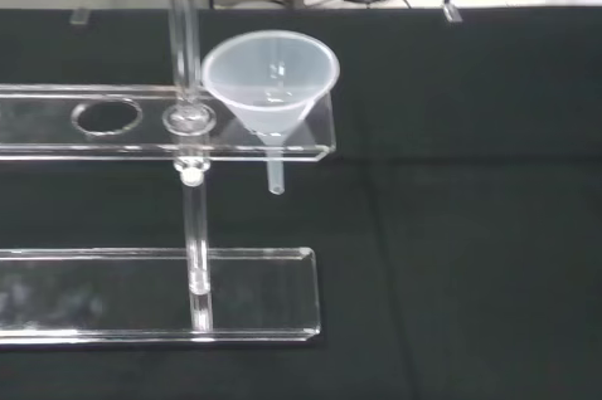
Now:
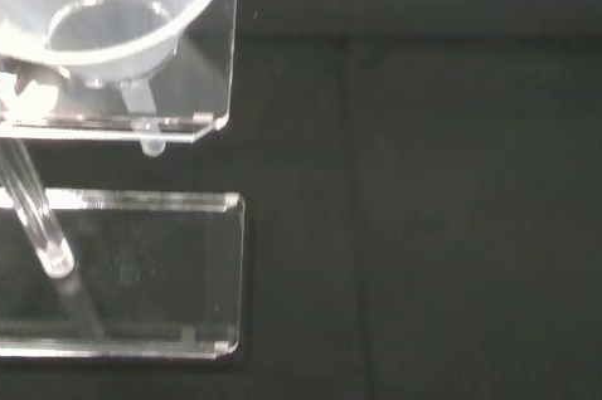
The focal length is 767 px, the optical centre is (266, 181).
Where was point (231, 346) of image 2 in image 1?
[314, 330]
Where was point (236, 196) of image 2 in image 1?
[308, 249]
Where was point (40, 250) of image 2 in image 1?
[193, 274]
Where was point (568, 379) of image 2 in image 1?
[533, 348]
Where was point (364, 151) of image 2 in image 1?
[388, 224]
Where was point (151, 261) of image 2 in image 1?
[257, 287]
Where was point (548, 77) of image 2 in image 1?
[505, 182]
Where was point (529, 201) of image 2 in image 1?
[499, 251]
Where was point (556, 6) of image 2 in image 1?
[506, 142]
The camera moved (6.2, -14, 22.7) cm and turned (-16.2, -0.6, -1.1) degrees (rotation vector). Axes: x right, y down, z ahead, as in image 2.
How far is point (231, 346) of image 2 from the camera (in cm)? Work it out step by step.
Same point in image 1: (314, 330)
Lens distortion: small
Without the rotation = (314, 330) rotated by (16.2, 0.6, 1.1) degrees = (321, 112)
Shift in y = 112 - 346 = -234 px
Pixels from centre = 112 - 181 = -69 px
Depth = (focal length × move down - pixels from centre × move ahead) / shift = (767 × (-14) - (-69) × 22.7) / (-234) = (-10738 - (-1566.3)) / (-234) = -9171.7 / (-234) = 39.2 cm
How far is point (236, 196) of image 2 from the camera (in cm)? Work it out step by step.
Same point in image 1: (308, 249)
Lens distortion: small
Without the rotation = (308, 249) rotated by (16.2, 0.6, 1.1) degrees = (318, 31)
Shift in y = 31 - 196 = -165 px
Pixels from centre = 31 - 181 = -150 px
Depth = (focal length × move down - pixels from centre × move ahead) / shift = (767 × (-14) - (-150) × 22.7) / (-165) = (-10738 - (-3405)) / (-165) = -7333 / (-165) = 44.4 cm
